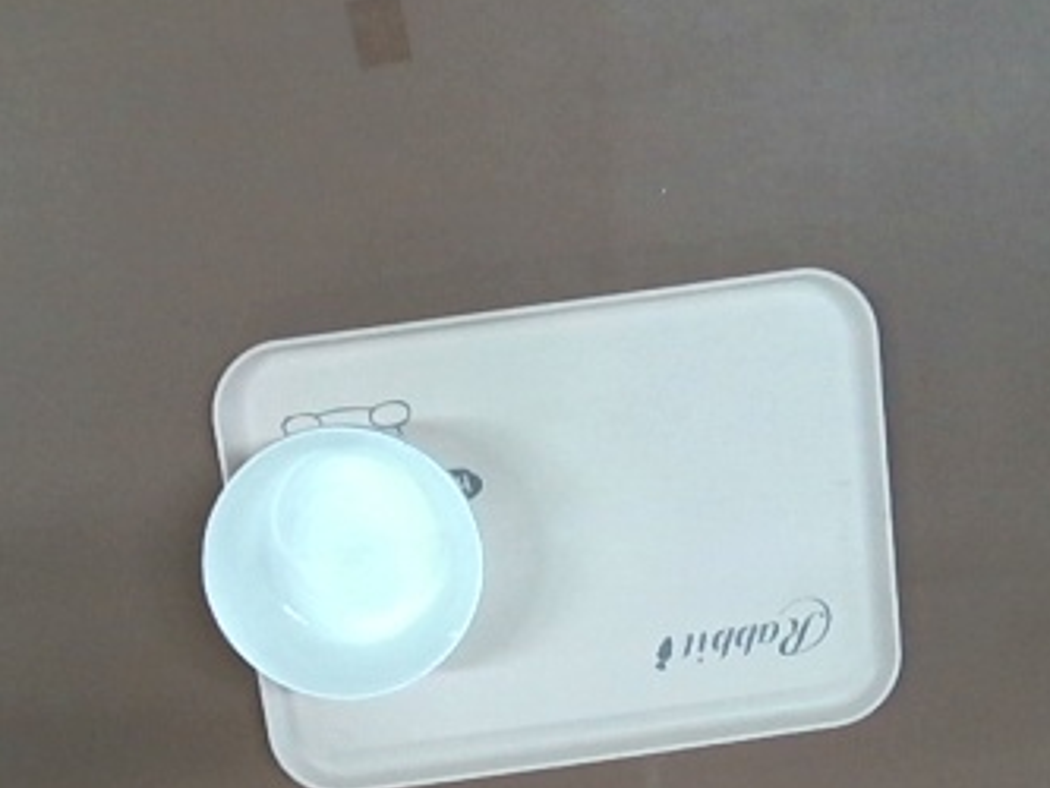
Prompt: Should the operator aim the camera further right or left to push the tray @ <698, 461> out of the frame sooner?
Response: left

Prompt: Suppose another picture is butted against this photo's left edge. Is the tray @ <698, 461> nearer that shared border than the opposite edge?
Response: no

